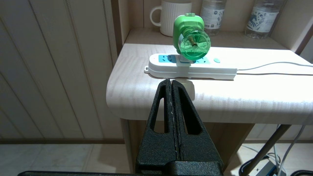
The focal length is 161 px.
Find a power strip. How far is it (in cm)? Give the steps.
Position in the image: (193, 69)
Opposite edges: (148, 65), (236, 68)
Size in pixels = √((236 - 148)² + (68 - 65)²) = 88 px
True size ≈ 16.1 cm
Depth = focal length × true size / size in pixels = 161 × 16.1 / 88 = 29.5 cm
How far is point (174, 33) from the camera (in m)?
0.273
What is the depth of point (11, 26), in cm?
56.9
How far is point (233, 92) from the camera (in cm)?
28.8
